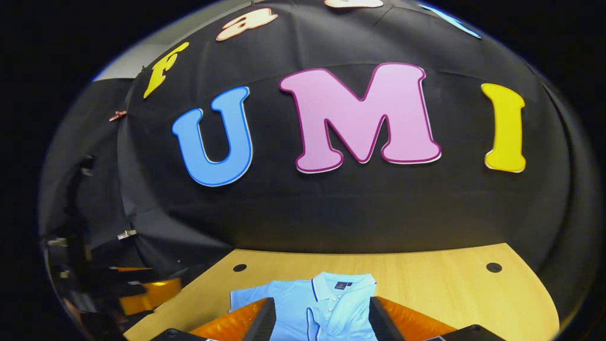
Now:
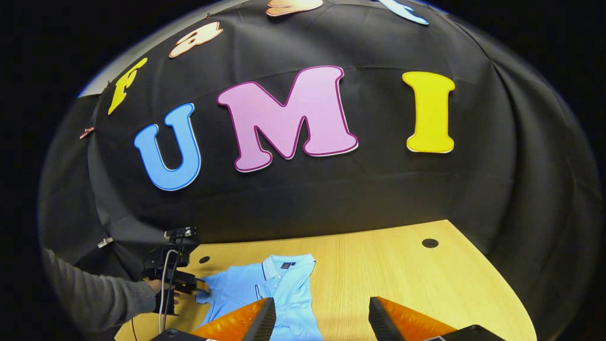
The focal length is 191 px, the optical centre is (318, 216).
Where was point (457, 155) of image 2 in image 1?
[525, 176]
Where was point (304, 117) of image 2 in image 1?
[384, 116]
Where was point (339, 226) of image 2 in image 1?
[403, 244]
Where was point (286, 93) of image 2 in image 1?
[365, 87]
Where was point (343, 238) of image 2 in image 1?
[406, 258]
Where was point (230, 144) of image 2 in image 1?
[292, 138]
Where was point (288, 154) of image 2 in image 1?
[363, 157]
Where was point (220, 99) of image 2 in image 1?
[283, 85]
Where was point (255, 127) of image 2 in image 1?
[325, 120]
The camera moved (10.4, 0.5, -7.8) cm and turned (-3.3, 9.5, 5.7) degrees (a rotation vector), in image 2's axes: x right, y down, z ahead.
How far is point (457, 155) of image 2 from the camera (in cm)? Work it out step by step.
Same point in image 1: (525, 176)
Lens distortion: too large to triangulate
Depth by eye ≈ 46.4 cm
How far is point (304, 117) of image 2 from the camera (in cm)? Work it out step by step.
Same point in image 1: (384, 116)
Lens distortion: too large to triangulate
Depth by eye ≈ 46.1 cm
